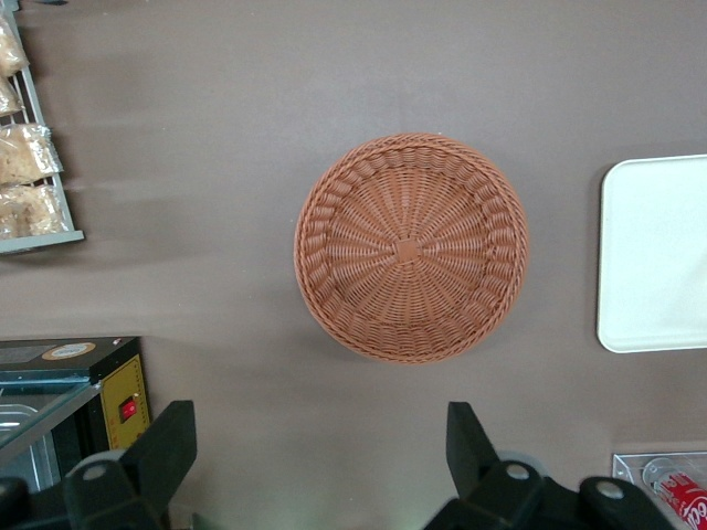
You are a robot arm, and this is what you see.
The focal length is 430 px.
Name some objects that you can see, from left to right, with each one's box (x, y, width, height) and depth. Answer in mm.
- clear plastic food bag: [0, 124, 62, 60], 543 mm
- clear plastic food bag: [0, 184, 68, 52], 551 mm
- gray metal rack: [0, 0, 84, 254], 555 mm
- clear plastic food bag: [0, 197, 20, 44], 545 mm
- round wicker basket: [295, 134, 233, 229], 576 mm
- white rectangular tray: [598, 155, 109, 198], 586 mm
- red soda can: [643, 457, 64, 73], 621 mm

